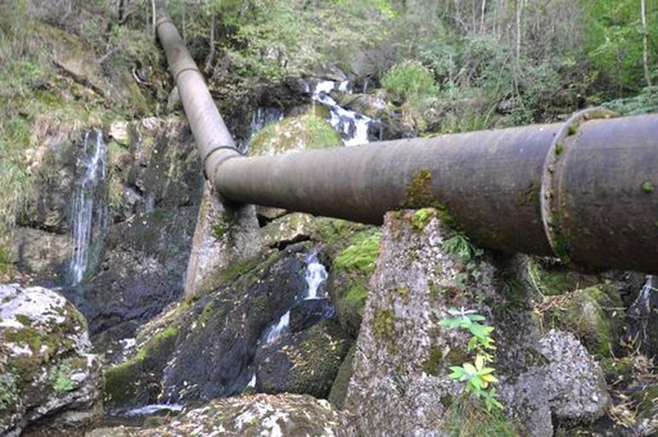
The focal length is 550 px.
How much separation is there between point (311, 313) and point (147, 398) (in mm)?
1963

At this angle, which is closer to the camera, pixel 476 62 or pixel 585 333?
pixel 585 333

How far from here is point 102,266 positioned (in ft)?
31.6

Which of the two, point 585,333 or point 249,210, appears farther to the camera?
point 249,210

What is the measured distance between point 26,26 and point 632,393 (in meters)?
11.9

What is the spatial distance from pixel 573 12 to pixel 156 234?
9625mm

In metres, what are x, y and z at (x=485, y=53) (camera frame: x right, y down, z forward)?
(3.48, -3.67, 12.23)

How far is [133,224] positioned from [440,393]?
27.7 feet

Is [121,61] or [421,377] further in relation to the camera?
[121,61]

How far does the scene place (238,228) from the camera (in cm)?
796

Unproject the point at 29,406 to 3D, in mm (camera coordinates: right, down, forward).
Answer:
(-2275, 1429, 4176)

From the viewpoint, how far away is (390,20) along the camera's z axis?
55.8 ft

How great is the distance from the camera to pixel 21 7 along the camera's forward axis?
10.8 meters

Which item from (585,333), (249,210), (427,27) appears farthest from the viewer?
(427,27)

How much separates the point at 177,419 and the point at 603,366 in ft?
12.3

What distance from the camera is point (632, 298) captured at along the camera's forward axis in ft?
20.6

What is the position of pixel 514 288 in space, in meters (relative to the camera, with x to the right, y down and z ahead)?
(1.02, 0.38, 3.03)

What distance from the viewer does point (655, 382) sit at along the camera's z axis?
186 inches

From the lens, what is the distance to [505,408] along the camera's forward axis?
113 inches

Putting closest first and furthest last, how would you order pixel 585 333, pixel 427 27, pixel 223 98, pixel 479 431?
pixel 479 431 → pixel 585 333 → pixel 223 98 → pixel 427 27

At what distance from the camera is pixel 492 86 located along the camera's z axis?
1148 centimetres

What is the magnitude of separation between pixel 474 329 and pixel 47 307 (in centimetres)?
386

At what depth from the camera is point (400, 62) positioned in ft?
53.0
